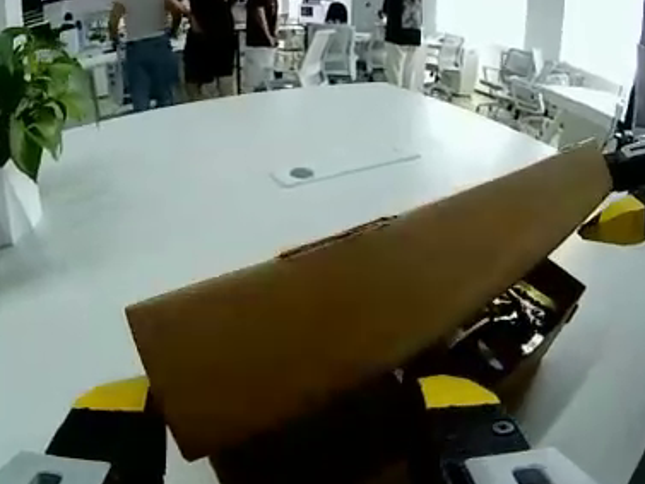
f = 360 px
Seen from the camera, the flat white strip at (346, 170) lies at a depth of 0.60 m.
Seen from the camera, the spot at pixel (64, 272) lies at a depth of 0.35 m.
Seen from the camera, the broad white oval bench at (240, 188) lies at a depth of 0.53 m.
